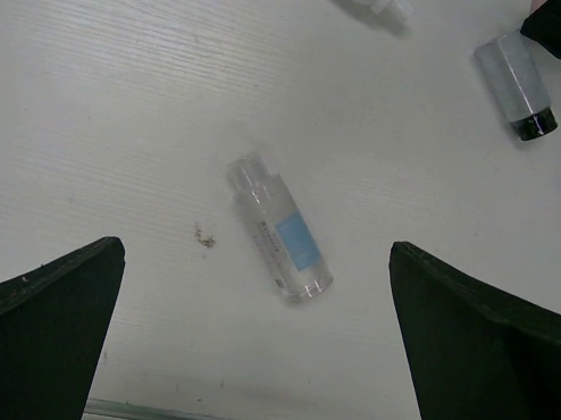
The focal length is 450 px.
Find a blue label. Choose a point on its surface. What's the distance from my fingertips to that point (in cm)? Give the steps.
Where the fingertips would meet: at (253, 248), depth ≈ 14.9 cm
Blue label: at (293, 231), depth ≈ 32.2 cm
Forward = object depth - fingertip depth = 32.2 - 14.9 = 17.3 cm
Right of the fingertips ≈ 2.2 cm
Down from the fingertips ≈ 0.7 cm
Distance = √(forward² + right² + down²) = √(17.3² + 2.2² + 0.7²) = 17.5 cm
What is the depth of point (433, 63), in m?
0.378
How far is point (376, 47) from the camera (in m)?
0.369
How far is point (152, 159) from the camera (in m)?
0.341
